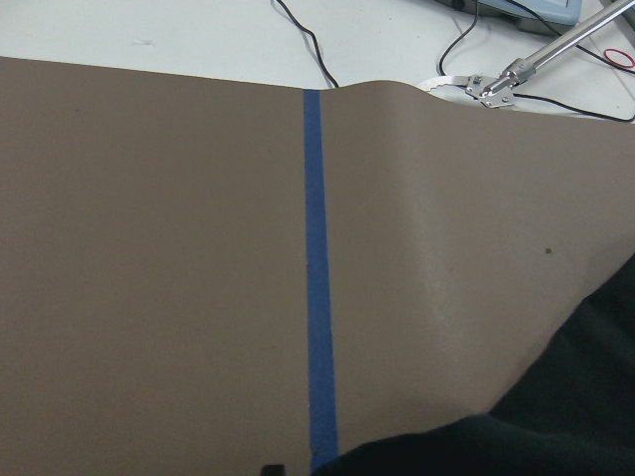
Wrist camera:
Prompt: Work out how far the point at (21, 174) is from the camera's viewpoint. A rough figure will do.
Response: 9 inches, roughly.

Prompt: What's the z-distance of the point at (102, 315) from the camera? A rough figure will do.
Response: Somewhere near 7 inches.

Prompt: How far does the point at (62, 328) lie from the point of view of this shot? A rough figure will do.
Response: Maybe 7 inches.

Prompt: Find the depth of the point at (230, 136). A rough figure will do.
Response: 10 inches from the camera.

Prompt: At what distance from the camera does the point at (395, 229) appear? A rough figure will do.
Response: It's roughly 9 inches from the lens.

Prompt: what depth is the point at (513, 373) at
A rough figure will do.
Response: Its depth is about 8 inches.

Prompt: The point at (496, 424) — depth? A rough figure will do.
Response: Approximately 7 inches.

